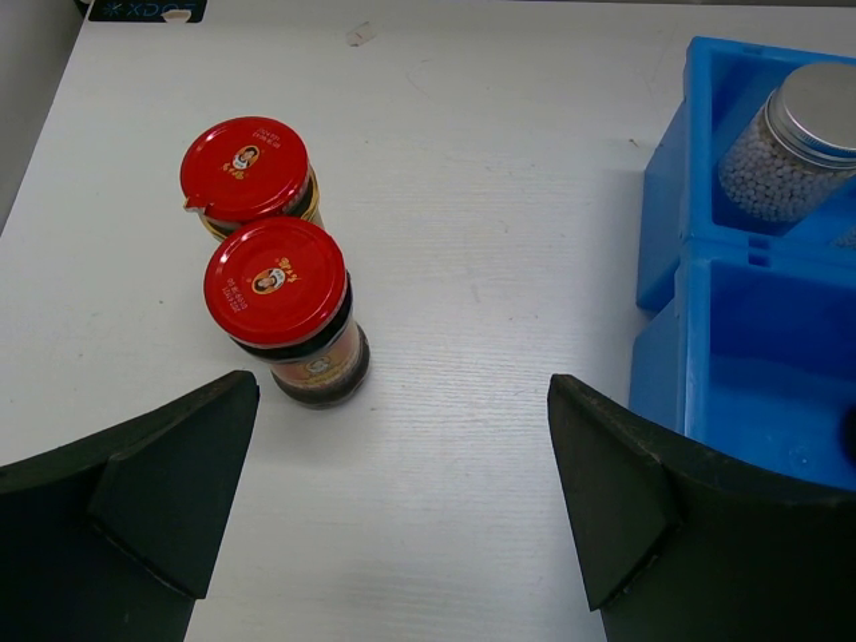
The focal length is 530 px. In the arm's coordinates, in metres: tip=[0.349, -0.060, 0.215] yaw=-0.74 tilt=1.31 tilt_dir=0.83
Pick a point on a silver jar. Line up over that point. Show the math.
Silver jar: at (792, 157)
Where the gripper would land: (403, 483)
Error right in the picture: about 0.192 m
Error up in the picture: about 0.138 m
Picture right, in the arm's axes = (cos(yaw), sin(yaw)) = (cos(-0.74), sin(-0.74)) = (0.738, -0.674)
Picture up, in the arm's axes = (-sin(yaw), cos(yaw)) = (0.674, 0.738)
Move = error right * picture right + error up * picture up = 0.192 * (0.738, -0.674) + 0.138 * (0.674, 0.738) = (0.235, -0.028) m
Goal = tip + move = (0.349, -0.060) + (0.235, -0.028) = (0.584, -0.088) m
Length of the move = sqrt(0.235^2 + (-0.028)^2) = 0.237 m
Lined up before the move (within 0.02 m)? 0.237 >= 0.02, so no
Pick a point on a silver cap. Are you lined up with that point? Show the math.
Silver cap: at (809, 113)
Where the gripper would land: (403, 483)
Error right in the picture: about 0.194 m
Error up in the picture: about 0.152 m
Picture right, in the arm's axes = (cos(yaw), sin(yaw)) = (cos(-0.74), sin(-0.74)) = (0.738, -0.674)
Picture up, in the arm's axes = (-sin(yaw), cos(yaw)) = (0.674, 0.738)
Move = error right * picture right + error up * picture up = 0.194 * (0.738, -0.674) + 0.152 * (0.674, 0.738) = (0.246, -0.019) m
Goal = tip + move = (0.349, -0.060) + (0.246, -0.019) = (0.595, -0.079) m
Length of the move = sqrt(0.246^2 + (-0.019)^2) = 0.247 m
Lined up (within 0.02 m)? 0.247 >= 0.02, so no
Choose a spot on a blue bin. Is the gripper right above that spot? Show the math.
Blue bin: at (729, 76)
Where the gripper would land: (403, 483)
Error right in the picture: about 0.207 m
Error up in the picture: about 0.240 m
Picture right, in the arm's axes = (cos(yaw), sin(yaw)) = (cos(-0.74), sin(-0.74)) = (0.738, -0.674)
Picture up, in the arm's axes = (-sin(yaw), cos(yaw)) = (0.674, 0.738)
Move = error right * picture right + error up * picture up = 0.207 * (0.738, -0.674) + 0.240 * (0.674, 0.738) = (0.315, 0.038) m
Goal = tip + move = (0.349, -0.060) + (0.315, 0.038) = (0.664, -0.022) m
Length of the move = sqrt(0.315^2 + 0.038^2) = 0.317 m
Lined up (within 0.02 m)? 0.317 >= 0.02, so no
